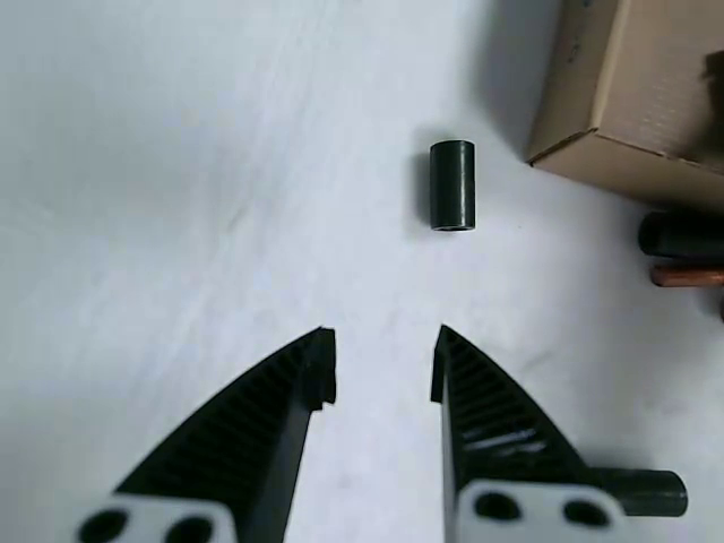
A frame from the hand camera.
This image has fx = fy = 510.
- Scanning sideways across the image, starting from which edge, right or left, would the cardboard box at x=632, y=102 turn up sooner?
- Right.
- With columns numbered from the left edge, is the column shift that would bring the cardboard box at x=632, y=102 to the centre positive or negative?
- Negative.
